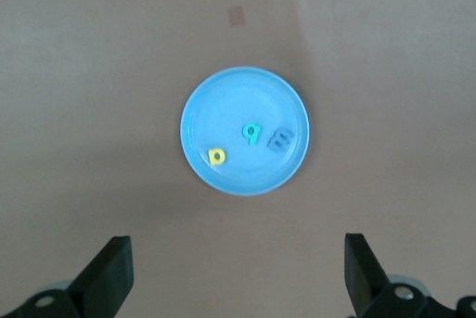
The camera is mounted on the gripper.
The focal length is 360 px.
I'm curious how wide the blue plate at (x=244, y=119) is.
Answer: 197 mm
